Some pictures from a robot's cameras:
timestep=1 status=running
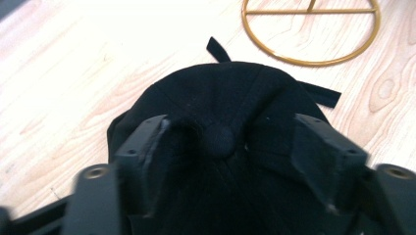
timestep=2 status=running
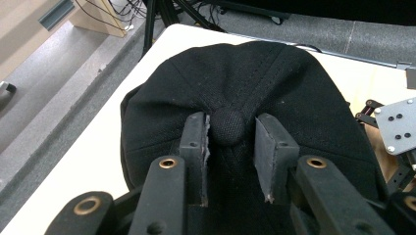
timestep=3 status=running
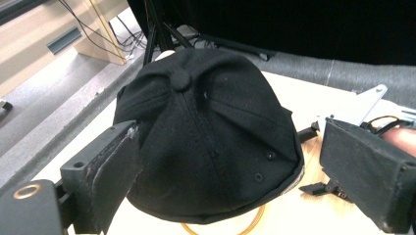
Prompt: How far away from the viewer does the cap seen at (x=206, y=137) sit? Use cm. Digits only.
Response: 15.4

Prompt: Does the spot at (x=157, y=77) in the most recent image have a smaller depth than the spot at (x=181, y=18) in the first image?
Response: yes

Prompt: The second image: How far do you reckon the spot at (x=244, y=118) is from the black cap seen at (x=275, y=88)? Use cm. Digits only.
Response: 2.3

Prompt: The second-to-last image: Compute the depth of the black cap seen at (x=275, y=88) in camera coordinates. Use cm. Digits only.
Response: 10.5

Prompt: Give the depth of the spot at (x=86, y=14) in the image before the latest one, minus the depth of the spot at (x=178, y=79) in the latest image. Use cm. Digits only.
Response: 133.5

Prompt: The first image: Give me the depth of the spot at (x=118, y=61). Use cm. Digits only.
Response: 26.4

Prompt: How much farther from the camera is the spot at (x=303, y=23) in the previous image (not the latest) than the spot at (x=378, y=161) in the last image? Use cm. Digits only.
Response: 122.1

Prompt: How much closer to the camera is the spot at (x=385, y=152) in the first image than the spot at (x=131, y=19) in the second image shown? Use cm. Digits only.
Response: 141.5

